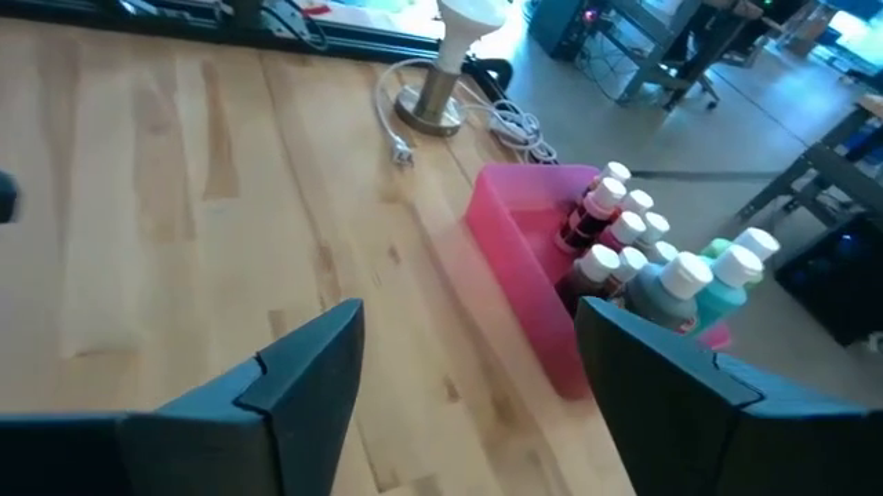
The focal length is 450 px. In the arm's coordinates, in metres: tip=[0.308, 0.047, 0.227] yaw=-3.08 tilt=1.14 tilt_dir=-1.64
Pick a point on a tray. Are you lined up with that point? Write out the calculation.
Tray: at (531, 298)
Going straight down, the gripper lands: below the picture
Gap right in the picture ≈ 0.138 m
Gap up in the picture ≈ 0.191 m
Picture right, in the arm's axes = (cos(yaw), sin(yaw)) = (cos(-3.08), sin(-3.08)) = (-0.998, -0.062)
Picture up, in the arm's axes = (-sin(yaw), cos(yaw)) = (0.062, -0.998)
Move = gap right × picture right + gap up × picture up = 0.138 × (-0.998, -0.062) + 0.191 × (0.062, -0.998) = (-0.126, -0.199) m
Target = tip + move = (0.308, 0.047) + (-0.126, -0.199) = (0.182, -0.152) m
Distance to move = √((-0.126)² + (-0.199)²) = 0.236 m
Lined up (within 0.02 m)? 0.236 ≥ 0.02, so no
